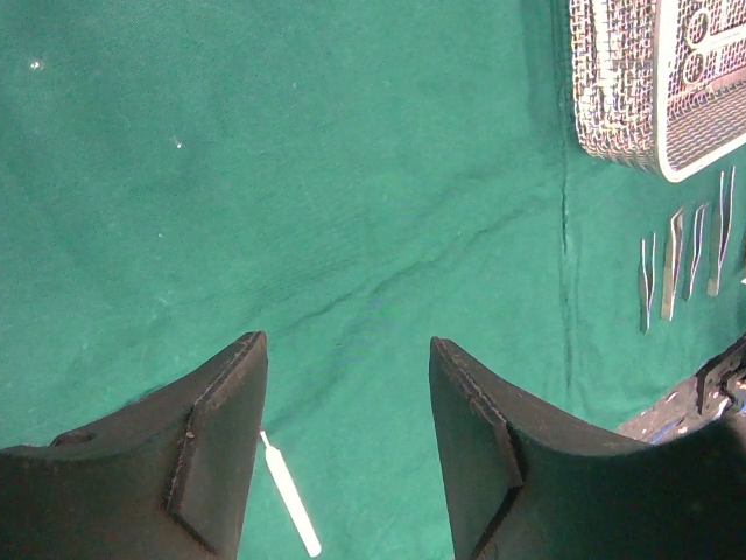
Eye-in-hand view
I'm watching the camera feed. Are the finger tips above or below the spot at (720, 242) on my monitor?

below

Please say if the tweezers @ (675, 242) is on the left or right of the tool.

right

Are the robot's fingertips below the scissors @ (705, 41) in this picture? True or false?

true

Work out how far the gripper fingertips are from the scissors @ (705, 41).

40.5 cm

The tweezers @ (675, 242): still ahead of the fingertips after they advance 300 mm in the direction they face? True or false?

false

